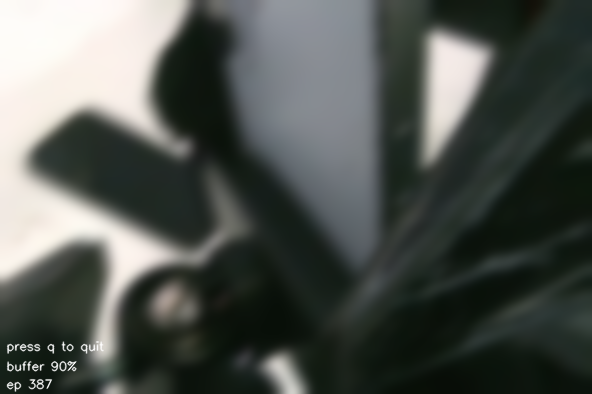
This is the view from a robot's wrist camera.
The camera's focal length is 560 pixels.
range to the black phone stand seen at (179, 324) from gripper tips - 4.4 cm
